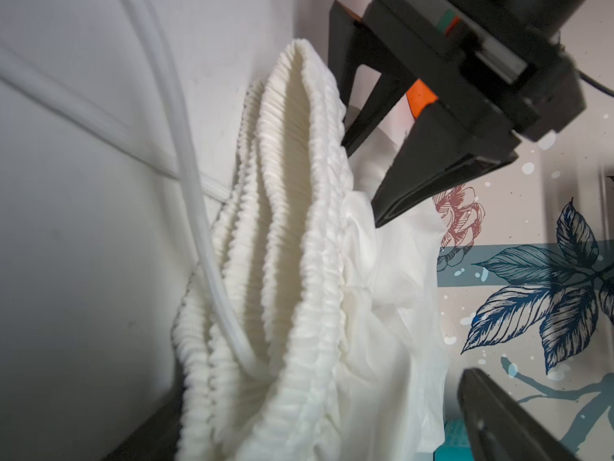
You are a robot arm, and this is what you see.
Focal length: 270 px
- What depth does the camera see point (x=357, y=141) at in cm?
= 16.3
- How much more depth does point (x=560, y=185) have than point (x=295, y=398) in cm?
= 41.5
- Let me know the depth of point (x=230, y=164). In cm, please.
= 10.8
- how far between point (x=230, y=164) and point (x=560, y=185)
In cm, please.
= 65.8
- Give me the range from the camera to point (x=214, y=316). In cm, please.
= 8.7
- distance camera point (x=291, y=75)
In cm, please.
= 11.4
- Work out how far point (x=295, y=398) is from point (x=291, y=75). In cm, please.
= 10.8
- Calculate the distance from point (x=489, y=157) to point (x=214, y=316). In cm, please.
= 11.5
